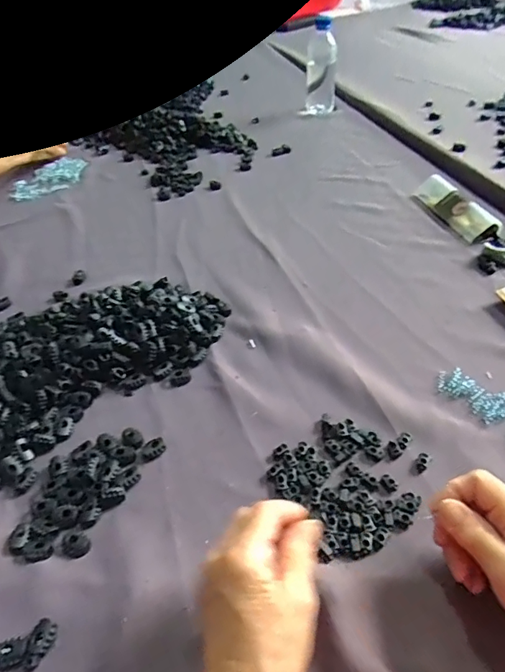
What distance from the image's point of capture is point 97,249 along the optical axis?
0.727m

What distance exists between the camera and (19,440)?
44.4cm

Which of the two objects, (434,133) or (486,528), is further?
(434,133)

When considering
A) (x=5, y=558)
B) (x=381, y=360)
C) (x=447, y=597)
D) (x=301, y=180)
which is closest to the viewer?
(x=447, y=597)

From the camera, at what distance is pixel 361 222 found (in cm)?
71.3

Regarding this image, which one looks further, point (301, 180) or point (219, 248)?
point (301, 180)

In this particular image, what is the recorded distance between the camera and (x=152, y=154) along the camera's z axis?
959 mm

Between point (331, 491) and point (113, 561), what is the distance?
0.586 ft

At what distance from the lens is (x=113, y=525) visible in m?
0.384

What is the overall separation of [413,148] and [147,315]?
2.037 feet

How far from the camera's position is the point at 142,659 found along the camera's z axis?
1.009ft

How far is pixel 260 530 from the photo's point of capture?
28.2 centimetres

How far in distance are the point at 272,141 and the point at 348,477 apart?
30.42 inches

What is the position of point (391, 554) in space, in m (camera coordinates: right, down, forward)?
(0.103, 0.162, 0.349)

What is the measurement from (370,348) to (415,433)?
111mm

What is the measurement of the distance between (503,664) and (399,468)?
0.484 ft

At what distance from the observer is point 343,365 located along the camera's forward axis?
0.491m

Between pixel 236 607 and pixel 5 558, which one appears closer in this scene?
pixel 236 607

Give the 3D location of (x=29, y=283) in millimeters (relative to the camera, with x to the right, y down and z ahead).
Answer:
(-313, -74, 670)

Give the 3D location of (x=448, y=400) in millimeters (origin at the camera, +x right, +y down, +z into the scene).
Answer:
(187, 62, 453)

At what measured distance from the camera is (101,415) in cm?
47.7

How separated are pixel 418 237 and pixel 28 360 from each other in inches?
20.86

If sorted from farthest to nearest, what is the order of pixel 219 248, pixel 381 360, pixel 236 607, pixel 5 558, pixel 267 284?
pixel 219 248
pixel 267 284
pixel 381 360
pixel 5 558
pixel 236 607
